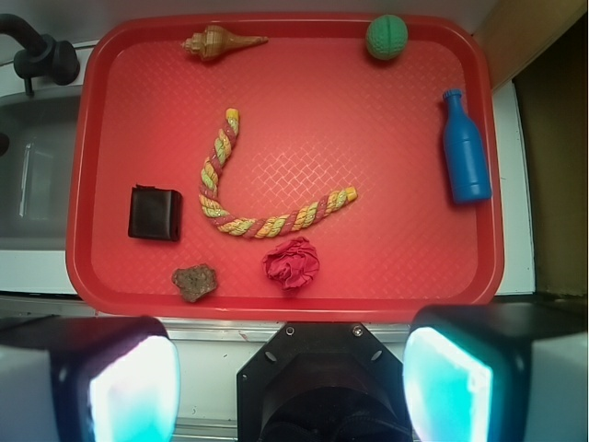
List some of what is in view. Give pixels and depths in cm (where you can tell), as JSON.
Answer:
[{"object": "blue bottle", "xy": [465, 148], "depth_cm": 26.8}, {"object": "red tray", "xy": [396, 267], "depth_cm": 28.5}, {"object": "paper wad", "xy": [292, 262], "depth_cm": 26.5}, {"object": "rope", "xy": [274, 226]}]

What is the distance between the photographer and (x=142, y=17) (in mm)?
297

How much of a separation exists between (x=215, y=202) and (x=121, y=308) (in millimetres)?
133

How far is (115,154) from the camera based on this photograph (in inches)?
11.86

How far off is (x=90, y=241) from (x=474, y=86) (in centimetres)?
41.4

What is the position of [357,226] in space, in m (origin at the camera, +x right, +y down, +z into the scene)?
(0.074, 0.001, 0.288)

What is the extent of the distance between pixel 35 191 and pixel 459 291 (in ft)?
1.475

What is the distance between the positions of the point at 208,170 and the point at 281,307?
0.144 m

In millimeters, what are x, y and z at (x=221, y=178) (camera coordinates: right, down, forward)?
(-57, -46, 296)

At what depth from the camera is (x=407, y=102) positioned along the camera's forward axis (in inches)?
11.82

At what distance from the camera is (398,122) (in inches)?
11.75

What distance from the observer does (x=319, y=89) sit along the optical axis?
30.2cm

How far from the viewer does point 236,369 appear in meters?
0.285

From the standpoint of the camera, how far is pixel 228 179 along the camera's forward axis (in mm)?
295

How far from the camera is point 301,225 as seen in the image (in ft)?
0.928
